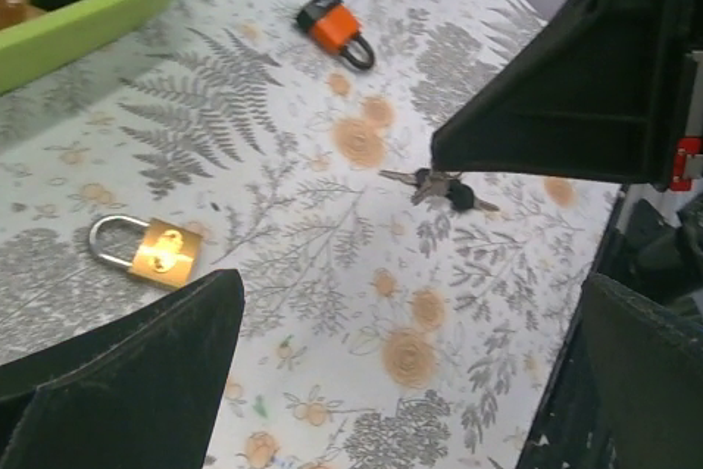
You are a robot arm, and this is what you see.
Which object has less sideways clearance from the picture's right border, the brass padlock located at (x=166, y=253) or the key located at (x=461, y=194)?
the key
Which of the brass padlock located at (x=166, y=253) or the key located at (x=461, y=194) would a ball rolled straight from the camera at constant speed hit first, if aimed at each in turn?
the brass padlock
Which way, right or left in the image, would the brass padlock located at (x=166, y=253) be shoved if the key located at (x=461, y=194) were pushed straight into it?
left
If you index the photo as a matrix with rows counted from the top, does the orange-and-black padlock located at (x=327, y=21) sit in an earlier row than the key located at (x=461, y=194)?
yes
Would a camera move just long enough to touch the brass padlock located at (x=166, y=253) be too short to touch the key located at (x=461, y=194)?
yes
